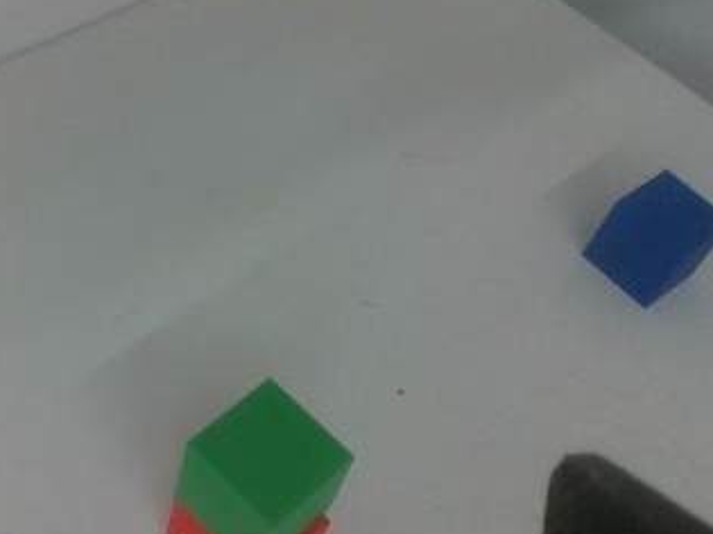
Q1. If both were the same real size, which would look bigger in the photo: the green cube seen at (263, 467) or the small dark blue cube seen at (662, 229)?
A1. The green cube.

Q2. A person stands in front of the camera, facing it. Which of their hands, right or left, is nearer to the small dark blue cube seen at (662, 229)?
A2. Left.

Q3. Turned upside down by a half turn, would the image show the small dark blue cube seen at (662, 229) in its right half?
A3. No.

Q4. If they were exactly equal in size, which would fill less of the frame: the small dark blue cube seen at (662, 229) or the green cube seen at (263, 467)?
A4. The small dark blue cube.

